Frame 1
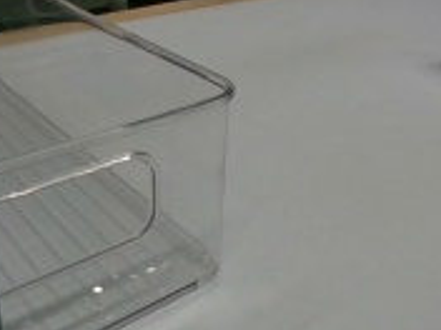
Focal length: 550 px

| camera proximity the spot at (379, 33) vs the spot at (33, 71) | spot at (33, 71) |
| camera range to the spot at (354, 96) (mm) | 369 |
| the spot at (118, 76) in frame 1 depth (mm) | 228 |
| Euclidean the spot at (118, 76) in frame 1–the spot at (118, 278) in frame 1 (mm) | 91 |
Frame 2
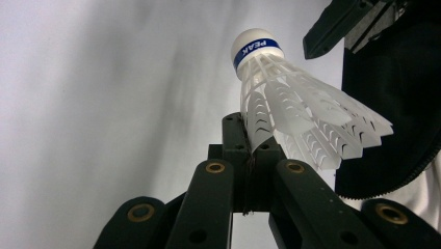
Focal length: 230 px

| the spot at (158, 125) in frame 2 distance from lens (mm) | 194 |
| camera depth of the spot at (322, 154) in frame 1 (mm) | 302 |
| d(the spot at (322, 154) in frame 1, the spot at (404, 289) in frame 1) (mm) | 106 |
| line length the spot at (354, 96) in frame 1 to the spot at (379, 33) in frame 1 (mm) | 141 |
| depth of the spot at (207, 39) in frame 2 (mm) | 218 |
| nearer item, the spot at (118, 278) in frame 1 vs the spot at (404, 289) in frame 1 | spot at (118, 278) in frame 1 |
